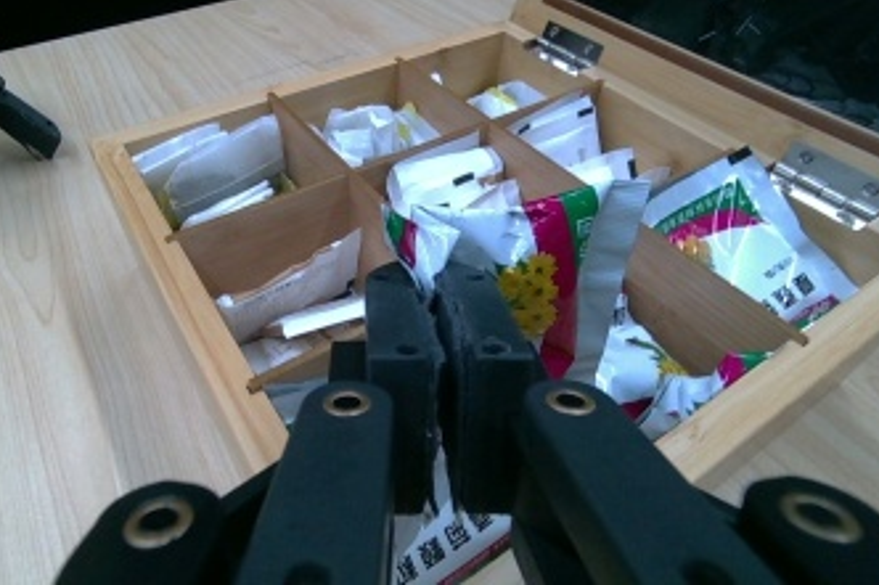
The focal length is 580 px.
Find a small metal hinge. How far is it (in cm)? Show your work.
Location: (816, 181)
Edge pixels: (820, 213), (844, 163)
Size in pixels = sqrt((844 - 820)**2 + (213 - 163)**2) = 55 px
Physical size ~ 2.1 cm
Depth = focal length * physical size / size in pixels = 580 * 2.1 / 55 = 22.1 cm
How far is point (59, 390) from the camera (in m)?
0.239
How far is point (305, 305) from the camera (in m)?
0.230
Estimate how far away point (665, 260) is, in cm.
19.3
